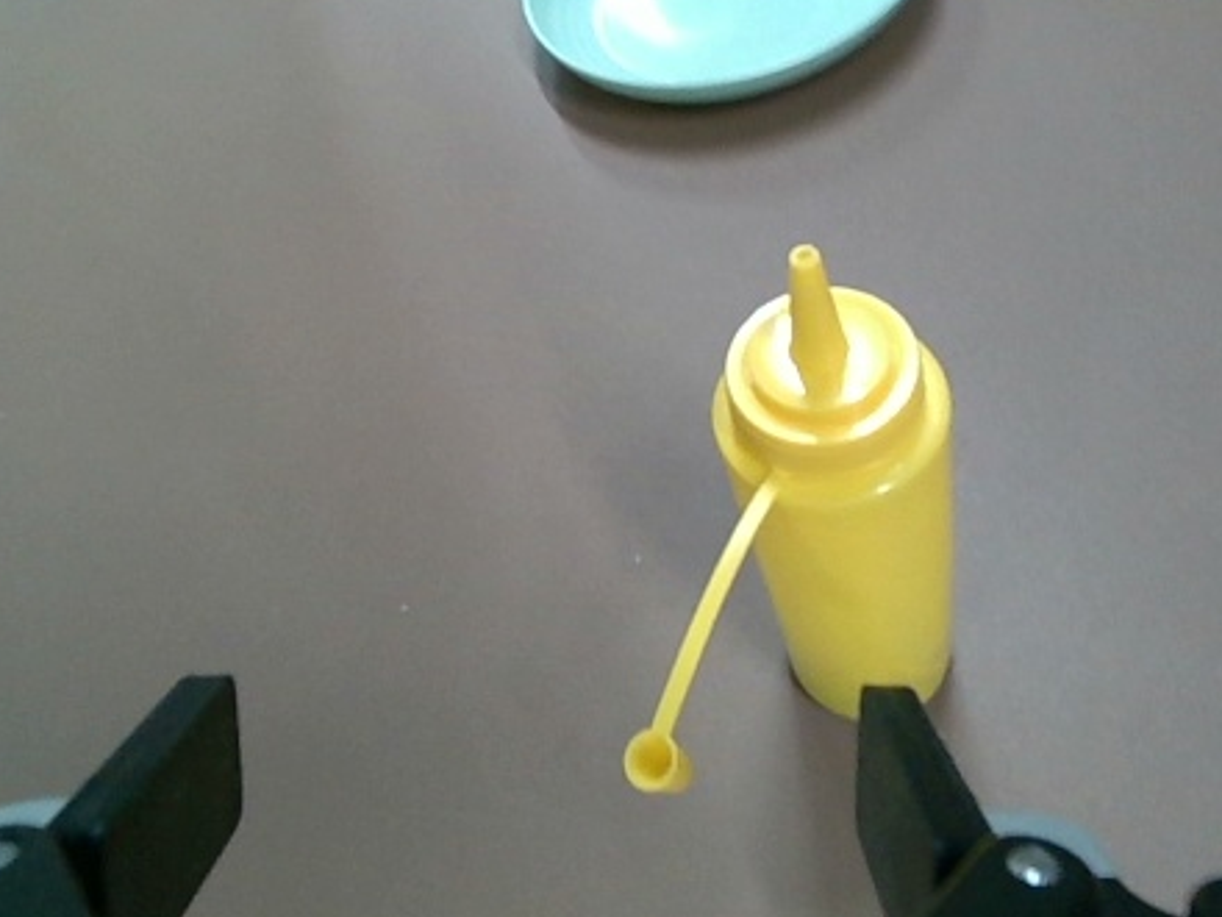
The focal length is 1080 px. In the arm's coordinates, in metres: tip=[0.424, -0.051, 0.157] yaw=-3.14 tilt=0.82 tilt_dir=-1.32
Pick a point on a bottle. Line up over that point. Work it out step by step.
Bottle: pixel (837, 512)
Where the gripper would land: (740, 901)
Error right in the image ≈ 0.045 m
Error up in the image ≈ 0.043 m
Image right, in the arm's axes = (cos(yaw), sin(yaw)) = (cos(-3.14), sin(-3.14)) = (-1.000, -0.002)
Image up, in the arm's axes = (-sin(yaw), cos(yaw)) = (0.002, -1.000)
Move = error right · image right + error up · image up = 0.045 · (-1.000, -0.002) + 0.043 · (0.002, -1.000) = (-0.045, -0.043) m
New position = tip + move = (0.424, -0.051) + (-0.045, -0.043) = (0.379, -0.094) m
Length of the move = √((-0.045)² + (-0.043)²) = 0.062 m
Already lined up (within 0.02 m)? 0.062 ≥ 0.02, so no
